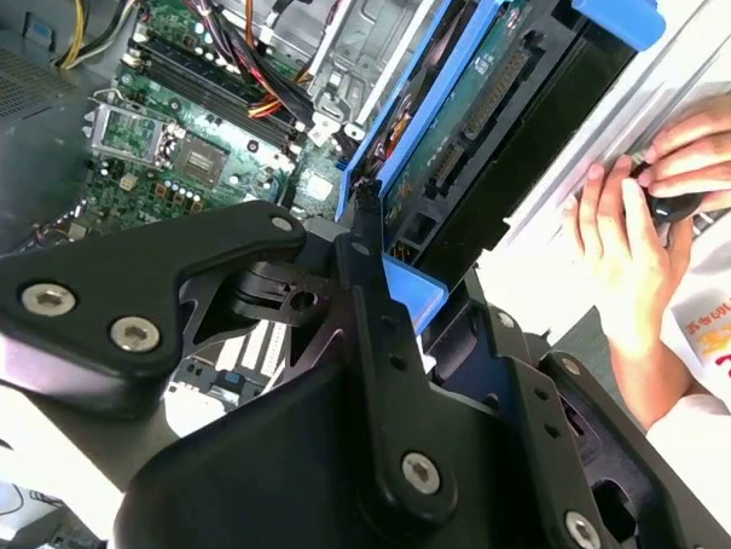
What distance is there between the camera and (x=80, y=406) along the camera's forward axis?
64mm

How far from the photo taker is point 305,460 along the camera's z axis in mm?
66

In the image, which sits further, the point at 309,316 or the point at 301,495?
the point at 309,316

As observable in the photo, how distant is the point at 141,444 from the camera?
0.212ft

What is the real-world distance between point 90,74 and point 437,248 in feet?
1.379

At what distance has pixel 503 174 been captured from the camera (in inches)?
4.59

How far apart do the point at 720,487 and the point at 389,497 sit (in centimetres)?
63.0

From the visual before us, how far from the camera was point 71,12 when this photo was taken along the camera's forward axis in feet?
1.292

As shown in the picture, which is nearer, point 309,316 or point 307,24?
point 309,316

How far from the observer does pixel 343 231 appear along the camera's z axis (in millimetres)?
127

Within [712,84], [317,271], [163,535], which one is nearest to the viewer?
[163,535]

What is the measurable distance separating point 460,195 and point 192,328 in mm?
71

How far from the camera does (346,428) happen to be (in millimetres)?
74

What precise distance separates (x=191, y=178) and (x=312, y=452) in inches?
17.28

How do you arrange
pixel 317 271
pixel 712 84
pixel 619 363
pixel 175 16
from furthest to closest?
pixel 619 363, pixel 712 84, pixel 175 16, pixel 317 271

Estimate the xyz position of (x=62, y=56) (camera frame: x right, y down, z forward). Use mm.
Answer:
(-250, -180, 393)

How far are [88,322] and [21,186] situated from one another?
1.238 ft

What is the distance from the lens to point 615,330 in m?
0.515

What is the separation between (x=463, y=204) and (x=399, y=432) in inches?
2.73

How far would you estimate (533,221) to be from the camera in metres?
0.495

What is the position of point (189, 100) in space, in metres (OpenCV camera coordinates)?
(-0.155, -0.152, 0.420)

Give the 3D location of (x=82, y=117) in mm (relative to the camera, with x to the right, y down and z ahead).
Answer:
(-237, -131, 400)

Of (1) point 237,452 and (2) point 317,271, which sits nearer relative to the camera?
(1) point 237,452
